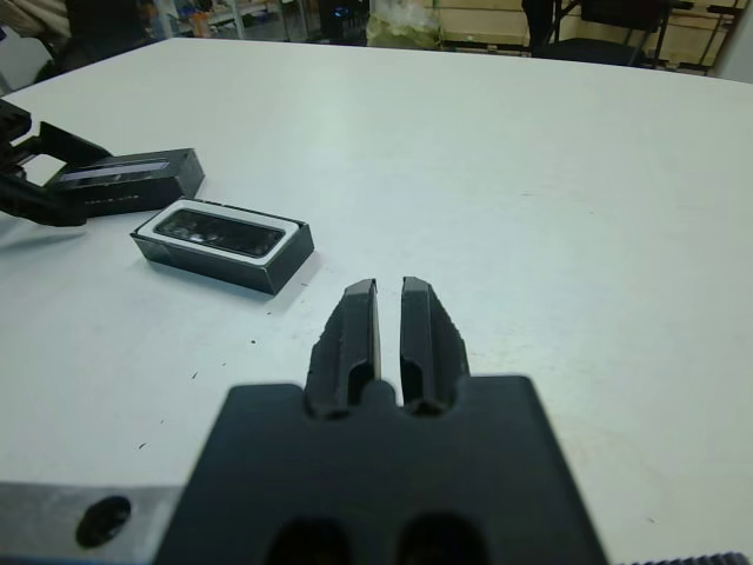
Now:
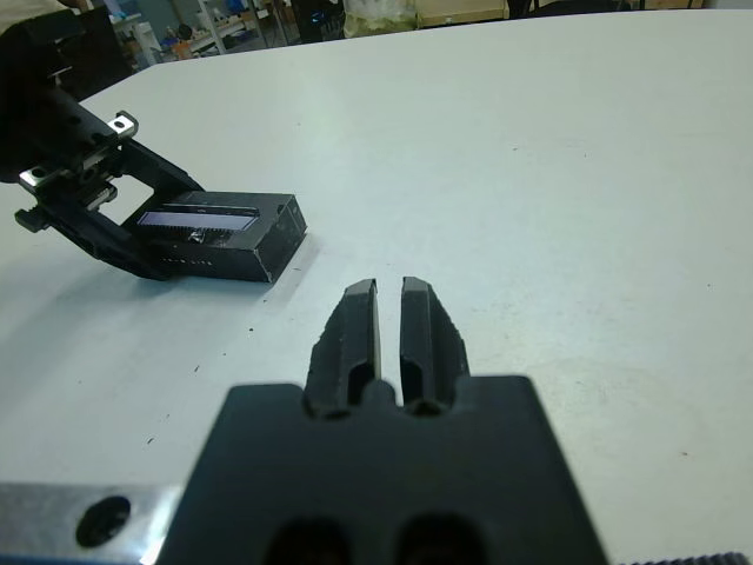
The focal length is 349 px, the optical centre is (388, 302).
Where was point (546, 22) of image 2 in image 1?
[563, 66]
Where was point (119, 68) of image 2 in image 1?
[134, 30]
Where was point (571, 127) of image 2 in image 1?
[579, 181]
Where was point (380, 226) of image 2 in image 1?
[389, 252]
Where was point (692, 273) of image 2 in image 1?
[675, 346]
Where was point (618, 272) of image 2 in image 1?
[608, 335]
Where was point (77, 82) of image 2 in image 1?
[89, 39]
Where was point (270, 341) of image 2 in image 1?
[270, 356]
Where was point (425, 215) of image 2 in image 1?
[433, 248]
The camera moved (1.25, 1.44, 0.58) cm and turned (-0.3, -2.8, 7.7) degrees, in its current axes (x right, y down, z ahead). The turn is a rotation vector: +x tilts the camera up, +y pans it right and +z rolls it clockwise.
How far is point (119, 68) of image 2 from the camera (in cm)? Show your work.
In image 1: (134, 30)
Lens distortion: too large to triangulate
Estimated depth ≈ 170.5 cm
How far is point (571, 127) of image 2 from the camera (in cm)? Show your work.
In image 1: (579, 181)
Lens distortion: small
Without the rotation = (579, 181) rotated by (0.3, 2.8, -7.7) degrees = (583, 149)
Shift in y = 149 − 127 = 22 px
Pixels from centre = 149 − 302 = -153 px
Depth = (focal length × move down − pixels from centre × move ahead) / shift = (349 × 1.44 − (-153) × 0.58) / 22 = (502.56 − (-88.74)) / 22 = 591.3 / 22 = 26.9 cm
